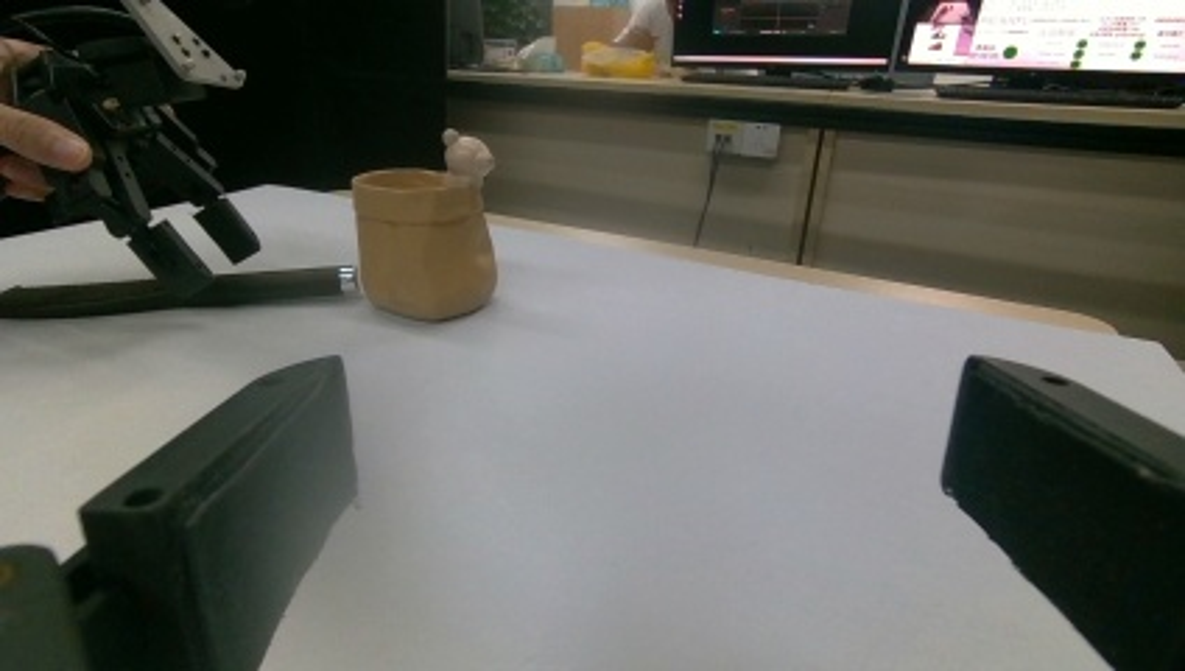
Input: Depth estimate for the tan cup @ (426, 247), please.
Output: About 34.4 centimeters.
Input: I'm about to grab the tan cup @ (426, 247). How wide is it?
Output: 7.4 centimeters, roughly.
